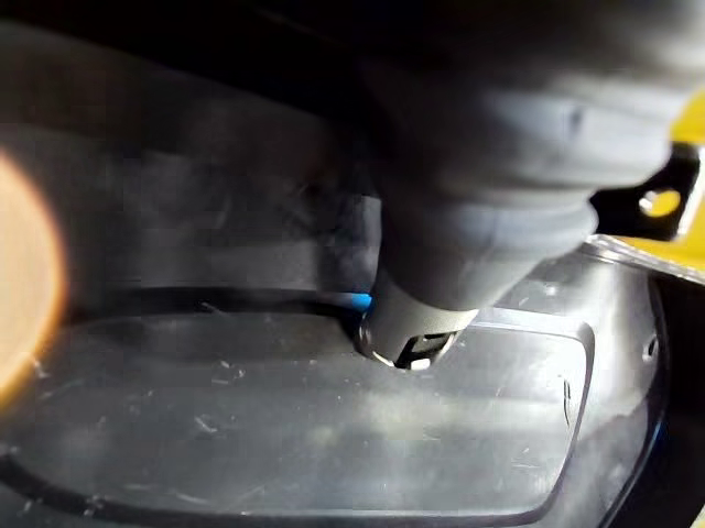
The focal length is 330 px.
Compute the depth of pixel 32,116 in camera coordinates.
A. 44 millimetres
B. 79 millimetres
B.
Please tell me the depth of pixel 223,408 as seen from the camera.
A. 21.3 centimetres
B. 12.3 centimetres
B.
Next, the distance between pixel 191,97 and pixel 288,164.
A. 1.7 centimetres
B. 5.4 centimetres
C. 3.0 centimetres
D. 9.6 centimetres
C.
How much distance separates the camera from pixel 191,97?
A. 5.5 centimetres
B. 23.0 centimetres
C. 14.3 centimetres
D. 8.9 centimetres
D.
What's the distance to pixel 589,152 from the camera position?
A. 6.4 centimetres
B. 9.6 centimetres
A.
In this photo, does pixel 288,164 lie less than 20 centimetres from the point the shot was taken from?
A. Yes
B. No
A.
